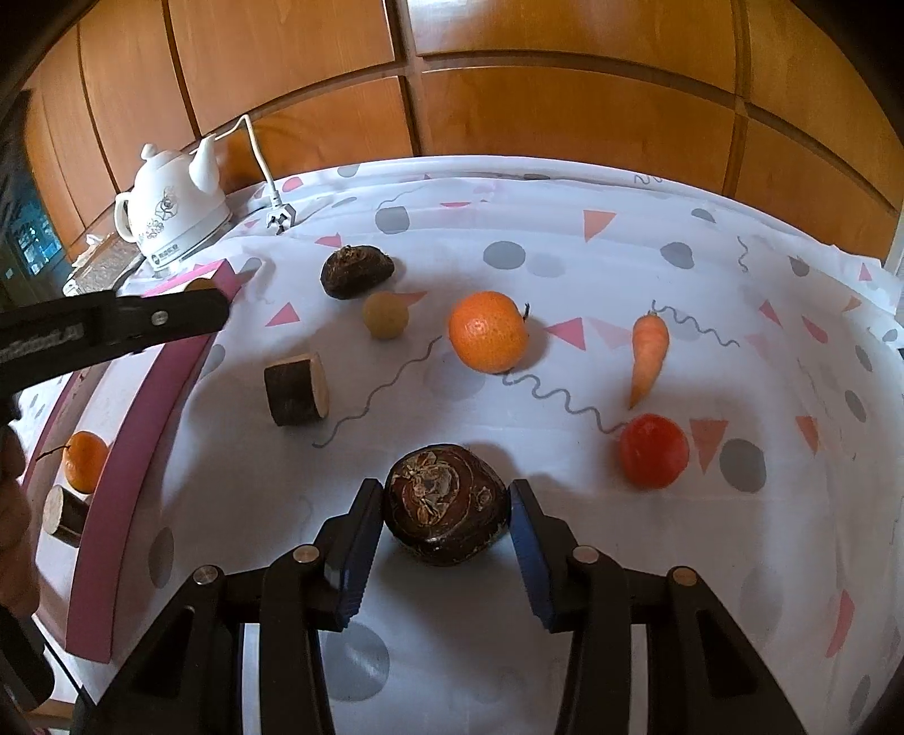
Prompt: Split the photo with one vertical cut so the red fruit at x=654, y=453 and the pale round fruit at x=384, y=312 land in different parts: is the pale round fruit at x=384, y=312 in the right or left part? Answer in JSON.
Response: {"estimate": "left"}

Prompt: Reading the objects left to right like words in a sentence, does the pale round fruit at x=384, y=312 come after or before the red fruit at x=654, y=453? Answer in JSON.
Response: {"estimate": "before"}

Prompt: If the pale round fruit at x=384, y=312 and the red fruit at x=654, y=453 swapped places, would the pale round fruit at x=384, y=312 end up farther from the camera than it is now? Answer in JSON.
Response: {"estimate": "no"}

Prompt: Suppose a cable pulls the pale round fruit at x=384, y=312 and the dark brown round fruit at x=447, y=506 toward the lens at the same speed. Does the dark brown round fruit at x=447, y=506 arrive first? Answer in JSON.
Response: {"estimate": "yes"}

